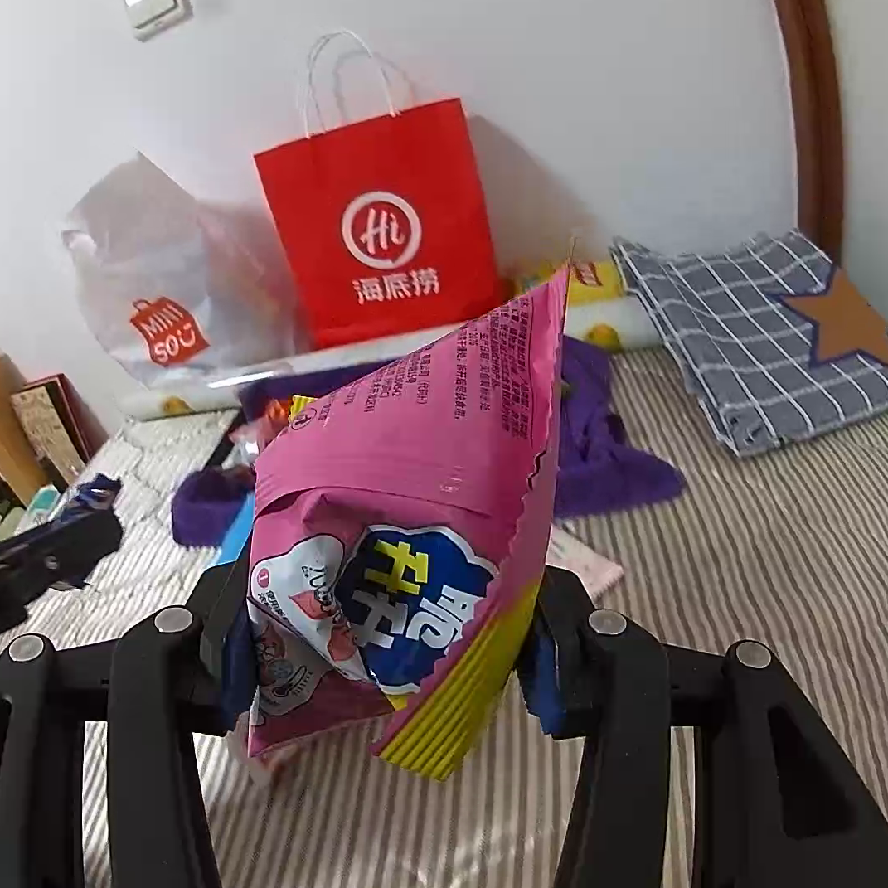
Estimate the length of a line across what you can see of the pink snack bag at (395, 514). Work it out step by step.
True size ≈ 4.8 cm
Opposite edges: (254, 504), (549, 526)
Size in the image = √((549 - 254)² + (526 - 504)²) = 296 px
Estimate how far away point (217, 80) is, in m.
0.529
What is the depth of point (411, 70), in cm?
50.8
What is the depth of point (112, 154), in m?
0.594
